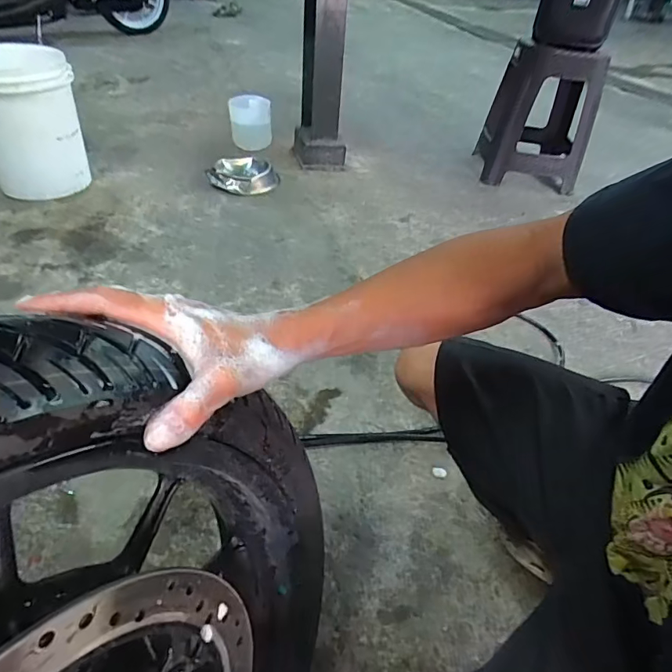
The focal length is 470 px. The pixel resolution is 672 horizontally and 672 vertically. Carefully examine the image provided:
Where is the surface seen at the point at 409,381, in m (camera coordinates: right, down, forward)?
(0.096, 0.060, 0.617)

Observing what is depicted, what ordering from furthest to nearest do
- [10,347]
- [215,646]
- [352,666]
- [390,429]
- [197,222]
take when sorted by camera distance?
[197,222] → [390,429] → [352,666] → [215,646] → [10,347]

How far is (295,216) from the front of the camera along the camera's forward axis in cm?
140.7

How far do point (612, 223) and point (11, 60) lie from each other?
143.5 centimetres

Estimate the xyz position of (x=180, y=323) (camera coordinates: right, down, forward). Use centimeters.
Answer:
(-9.8, -0.8, 29.7)

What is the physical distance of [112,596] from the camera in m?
0.261

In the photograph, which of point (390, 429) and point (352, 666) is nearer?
point (352, 666)

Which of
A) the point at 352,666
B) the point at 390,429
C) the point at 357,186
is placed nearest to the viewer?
the point at 352,666

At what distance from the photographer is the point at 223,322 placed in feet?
1.021

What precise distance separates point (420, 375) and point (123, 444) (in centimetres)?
41.0

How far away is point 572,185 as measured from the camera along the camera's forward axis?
5.600 feet

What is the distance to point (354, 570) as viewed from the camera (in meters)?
0.666

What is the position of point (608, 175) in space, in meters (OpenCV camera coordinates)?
(1.099, -0.647, 1.902)

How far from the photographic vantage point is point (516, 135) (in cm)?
168.8

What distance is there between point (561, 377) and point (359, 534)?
0.373m

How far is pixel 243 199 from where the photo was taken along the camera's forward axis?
1496mm

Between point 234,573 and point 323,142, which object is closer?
point 234,573

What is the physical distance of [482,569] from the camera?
0.674 metres

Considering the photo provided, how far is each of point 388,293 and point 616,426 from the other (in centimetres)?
32.5

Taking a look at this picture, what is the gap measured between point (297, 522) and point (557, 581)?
256 mm

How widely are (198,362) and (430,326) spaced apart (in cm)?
18.0

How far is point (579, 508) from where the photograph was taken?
0.483m

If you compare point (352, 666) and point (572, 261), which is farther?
point (352, 666)
